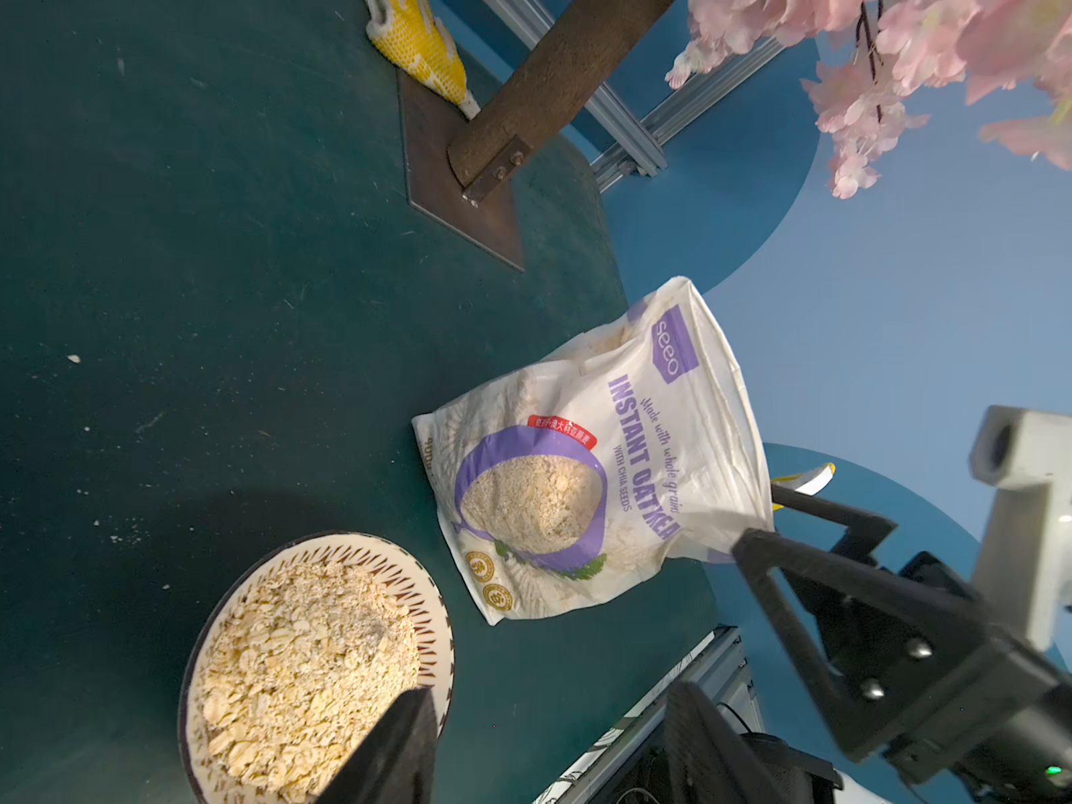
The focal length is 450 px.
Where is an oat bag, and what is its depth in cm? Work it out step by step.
Position in the image: (593, 461)
Edges: (544, 358), (652, 575)
Size in the image = √((652 − 544)² + (575 − 358)²) = 242 px
Actual size ≈ 12.2 cm
Depth = focal length × actual size ÷ size in the image = 450 × 12.2 ÷ 242 = 22.7 cm
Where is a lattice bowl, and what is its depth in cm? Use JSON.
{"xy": [366, 551], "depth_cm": 21.9}
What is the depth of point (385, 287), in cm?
32.9
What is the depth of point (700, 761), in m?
0.078
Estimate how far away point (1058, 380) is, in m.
0.466
